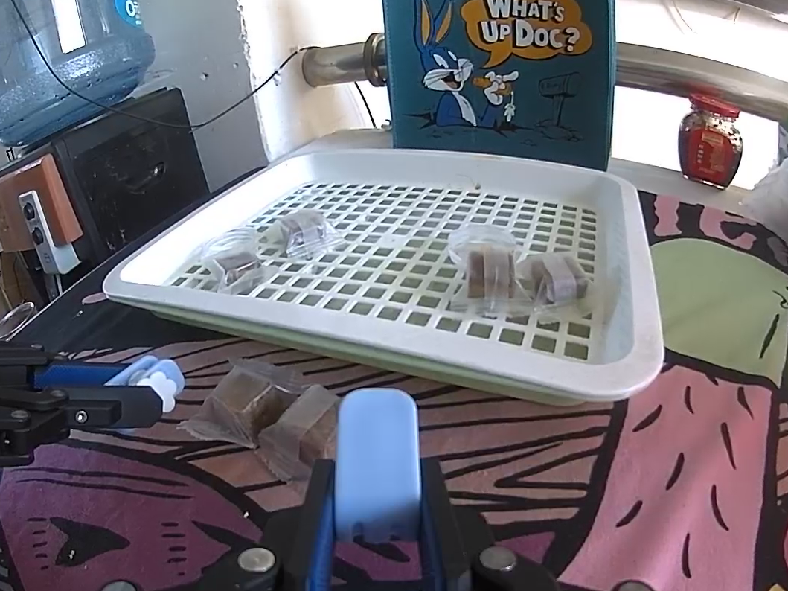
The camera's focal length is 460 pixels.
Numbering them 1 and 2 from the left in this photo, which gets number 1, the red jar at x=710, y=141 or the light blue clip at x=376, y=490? the light blue clip
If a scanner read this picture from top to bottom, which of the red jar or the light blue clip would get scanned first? the red jar
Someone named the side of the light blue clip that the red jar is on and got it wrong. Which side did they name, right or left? left
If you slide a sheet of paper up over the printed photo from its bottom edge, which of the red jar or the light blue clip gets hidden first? the light blue clip
